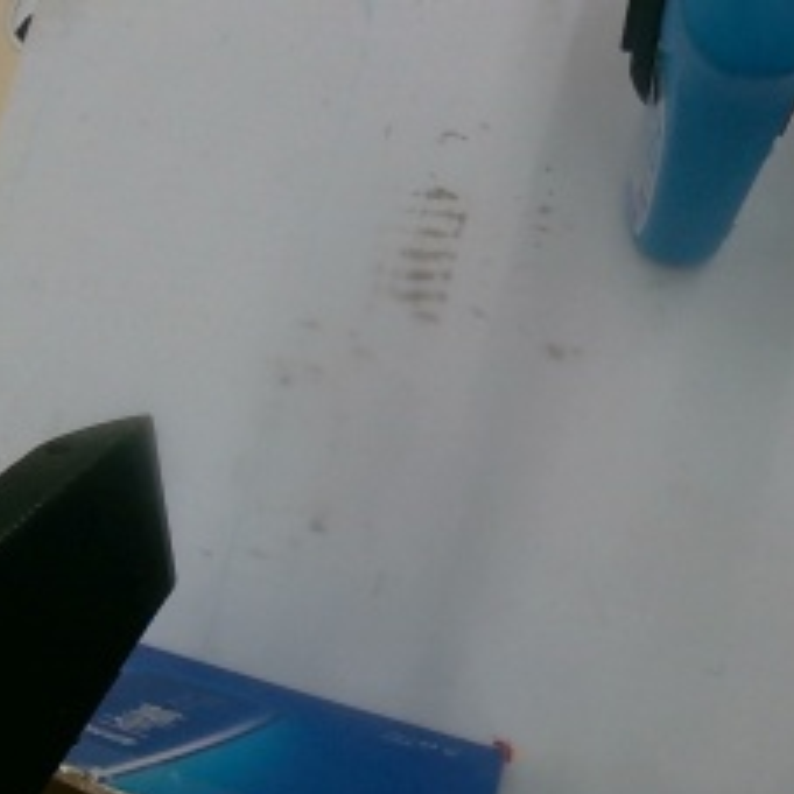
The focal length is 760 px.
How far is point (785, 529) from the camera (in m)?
0.349
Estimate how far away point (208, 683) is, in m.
0.332
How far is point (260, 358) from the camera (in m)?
0.393
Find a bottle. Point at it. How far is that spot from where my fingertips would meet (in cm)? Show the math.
Where the fingertips would meet: pixel (513, 470), depth ≈ 11.4 cm
Bottle: pixel (739, 50), depth ≈ 22.1 cm
Ahead = object depth − fingertip depth = 22.1 − 11.4 = 10.7 cm
Right of the fingertips ≈ 7.6 cm
Down from the fingertips ≈ -11.6 cm
Distance = √(ahead² + right² + down²) = √(10.7² + 7.6² + (-11.6)²) = 17.5 cm
